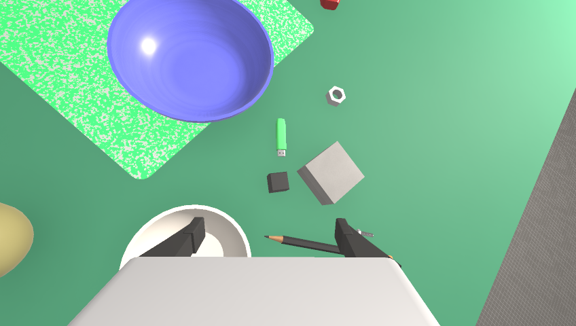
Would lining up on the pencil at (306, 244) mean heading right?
Yes
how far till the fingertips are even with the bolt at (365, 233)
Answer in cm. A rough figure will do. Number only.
7
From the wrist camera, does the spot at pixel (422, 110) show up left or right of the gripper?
right
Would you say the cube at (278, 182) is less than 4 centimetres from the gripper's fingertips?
No
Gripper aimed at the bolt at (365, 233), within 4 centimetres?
No
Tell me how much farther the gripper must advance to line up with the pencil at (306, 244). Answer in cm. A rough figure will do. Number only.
5
